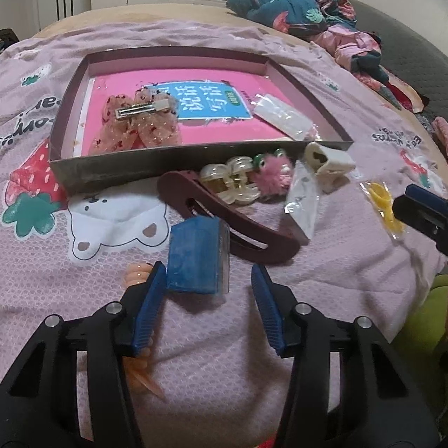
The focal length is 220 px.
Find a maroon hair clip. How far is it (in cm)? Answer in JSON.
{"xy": [235, 216], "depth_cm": 13.3}
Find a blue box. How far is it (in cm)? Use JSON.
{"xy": [196, 259], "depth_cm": 10.8}
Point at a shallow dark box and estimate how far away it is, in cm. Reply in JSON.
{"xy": [109, 167], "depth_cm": 13.8}
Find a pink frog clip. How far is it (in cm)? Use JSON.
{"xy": [272, 169], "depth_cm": 16.0}
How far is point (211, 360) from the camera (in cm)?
10.8
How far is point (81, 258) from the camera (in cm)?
12.1
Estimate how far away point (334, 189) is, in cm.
20.0
